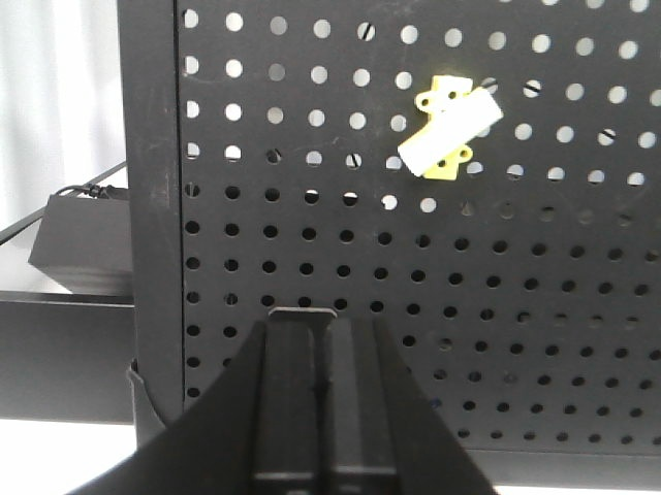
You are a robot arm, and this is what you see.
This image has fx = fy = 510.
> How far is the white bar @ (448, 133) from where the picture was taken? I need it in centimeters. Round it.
18 centimeters
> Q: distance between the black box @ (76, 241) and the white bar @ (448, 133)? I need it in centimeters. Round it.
19 centimeters
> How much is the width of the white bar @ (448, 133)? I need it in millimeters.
14 millimeters
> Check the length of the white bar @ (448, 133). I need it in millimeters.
36 millimeters
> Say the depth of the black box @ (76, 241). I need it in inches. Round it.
10 inches
